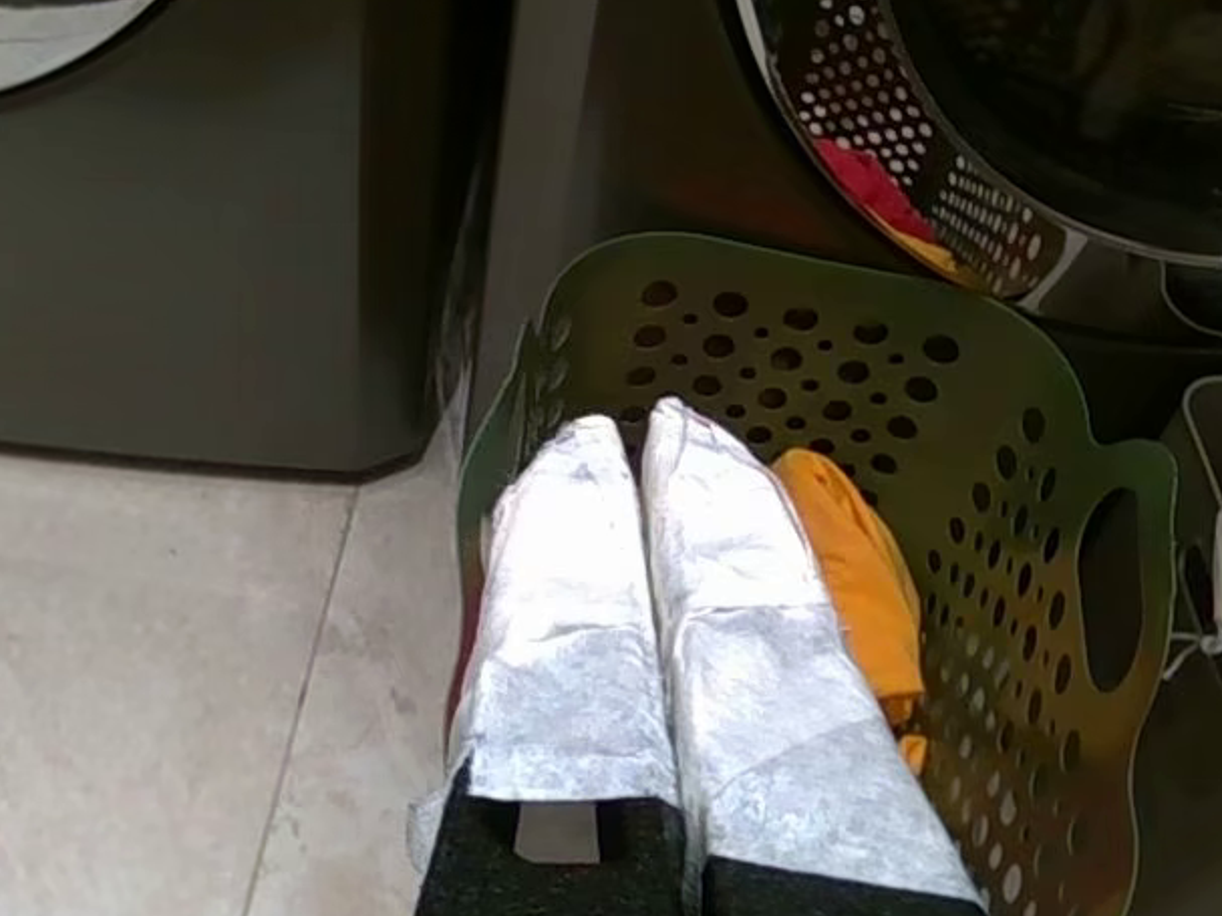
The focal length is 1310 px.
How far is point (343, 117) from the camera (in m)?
0.70
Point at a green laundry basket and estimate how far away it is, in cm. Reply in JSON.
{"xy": [876, 367], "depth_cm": 72.4}
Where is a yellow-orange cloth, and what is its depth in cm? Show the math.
Location: (876, 604)
Edges: (812, 452), (918, 702)
Span in the image = √((918 − 812)² + (702 − 452)²) = 272 px
Real span ≈ 15.9 cm
Depth = focal length × real span ÷ span in the image = 1310 × 15.9 ÷ 272 = 76.6 cm
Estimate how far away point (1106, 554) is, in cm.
58.5
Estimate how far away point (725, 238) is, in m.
0.69
